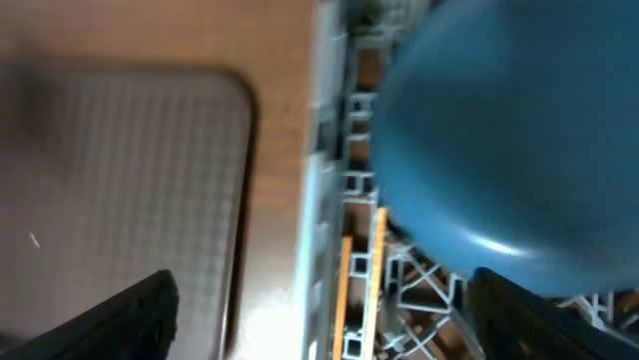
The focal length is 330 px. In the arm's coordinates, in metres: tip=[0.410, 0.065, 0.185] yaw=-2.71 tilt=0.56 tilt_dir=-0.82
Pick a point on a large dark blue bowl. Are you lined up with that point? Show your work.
Large dark blue bowl: at (500, 150)
Spot straight below the gripper: (359, 240)
Offset right in the picture ≈ 0.081 m
Offset up in the picture ≈ 0.057 m
Picture right, in the arm's axes = (cos(yaw), sin(yaw)) = (cos(-2.71), sin(-2.71)) = (-0.908, -0.418)
Picture up, in the arm's axes = (-sin(yaw), cos(yaw)) = (0.418, -0.908)
Move = offset right × picture right + offset up × picture up = 0.081 × (-0.908, -0.418) + 0.057 × (0.418, -0.908) = (-0.050, -0.086) m
Goal = tip + move = (0.410, 0.065) + (-0.050, -0.086) = (0.360, -0.021) m
Distance to move = √((-0.050)² + (-0.086)²) = 0.099 m
Lined up (within 0.02 m)? 0.099 ≥ 0.02, so no
